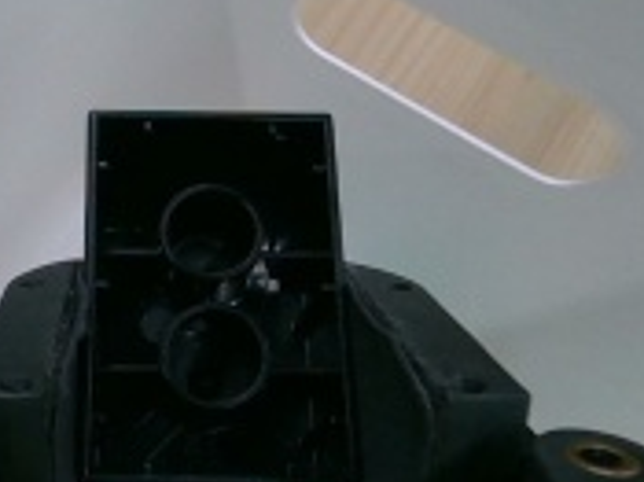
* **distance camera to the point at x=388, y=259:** 26.4 cm.
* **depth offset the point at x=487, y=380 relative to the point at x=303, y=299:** -2.4 cm.
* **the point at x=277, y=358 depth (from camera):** 9.7 cm.
